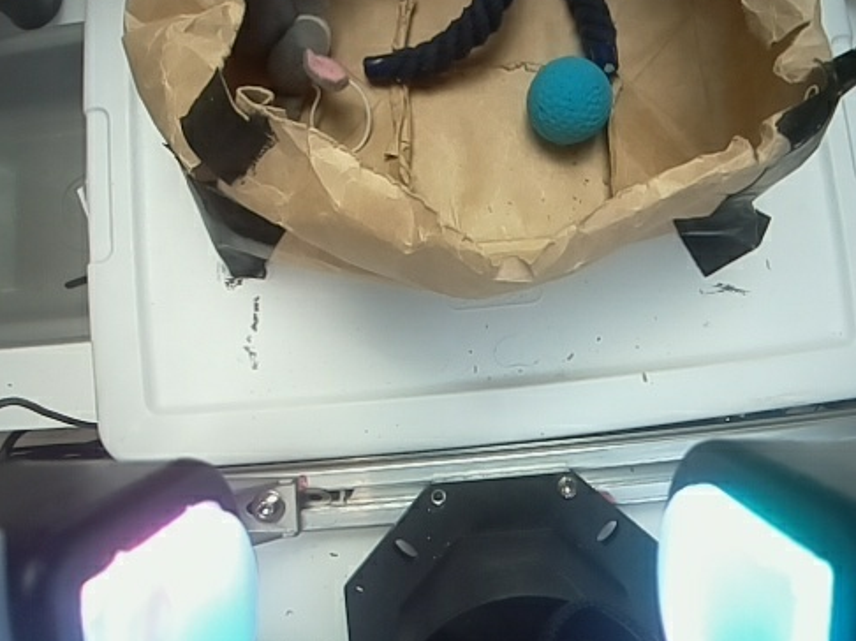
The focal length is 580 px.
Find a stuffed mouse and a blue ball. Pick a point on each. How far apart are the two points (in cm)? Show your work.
Stuffed mouse: at (289, 29), depth ~ 26.8 cm
Blue ball: at (571, 101), depth ~ 26.0 cm
Gap in the image plane ~ 13.5 cm
Depth gap = 26.8 - 26.0 = 0.8 cm
Straight-line distance = sqrt(gap in the image plane**2 + depth gap**2) = sqrt(13.5**2 + 0.8**2) = 13.5 cm
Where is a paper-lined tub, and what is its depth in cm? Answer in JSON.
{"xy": [428, 238], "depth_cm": 16.1}
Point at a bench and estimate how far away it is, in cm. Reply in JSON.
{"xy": [515, 346], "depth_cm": 28.6}
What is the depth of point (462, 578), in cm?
23.3
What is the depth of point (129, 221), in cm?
29.7
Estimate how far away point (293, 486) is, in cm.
27.7
